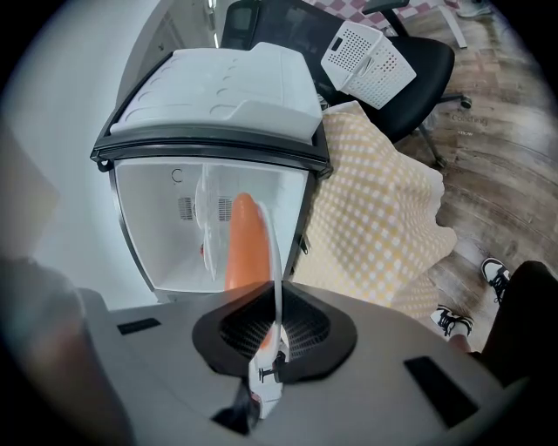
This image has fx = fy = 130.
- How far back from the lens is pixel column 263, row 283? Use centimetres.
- 10.1 cm
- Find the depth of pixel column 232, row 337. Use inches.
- 2.2 in
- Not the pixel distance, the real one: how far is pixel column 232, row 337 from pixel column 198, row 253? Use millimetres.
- 515 mm
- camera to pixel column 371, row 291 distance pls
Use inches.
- 6.0 in
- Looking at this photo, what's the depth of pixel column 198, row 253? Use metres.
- 0.470 m
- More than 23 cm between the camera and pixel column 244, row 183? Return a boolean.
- true
